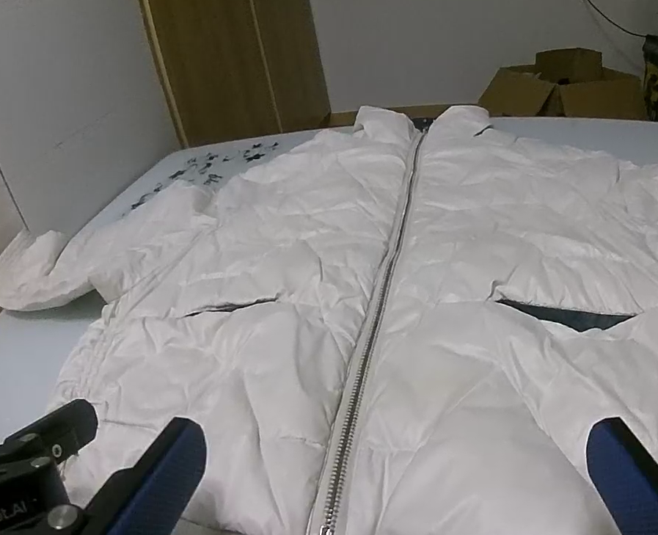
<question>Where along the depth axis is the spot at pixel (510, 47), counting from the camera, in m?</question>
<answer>1.63</answer>
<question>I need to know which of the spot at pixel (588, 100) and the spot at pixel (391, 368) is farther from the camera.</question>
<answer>spot at pixel (588, 100)</answer>
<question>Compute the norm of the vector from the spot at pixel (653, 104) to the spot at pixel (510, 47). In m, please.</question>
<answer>0.65</answer>
